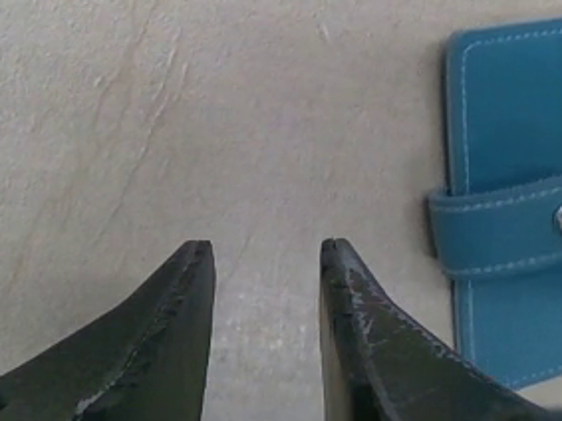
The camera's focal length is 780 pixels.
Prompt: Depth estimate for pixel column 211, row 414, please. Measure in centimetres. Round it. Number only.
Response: 20

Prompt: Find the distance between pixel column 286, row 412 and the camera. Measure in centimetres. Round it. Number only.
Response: 20

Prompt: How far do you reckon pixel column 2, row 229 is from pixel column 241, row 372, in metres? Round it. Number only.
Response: 0.07

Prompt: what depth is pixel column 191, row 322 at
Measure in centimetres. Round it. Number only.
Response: 12

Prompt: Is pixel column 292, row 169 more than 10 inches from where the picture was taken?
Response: No.

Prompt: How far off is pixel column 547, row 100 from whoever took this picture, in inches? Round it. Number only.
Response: 8

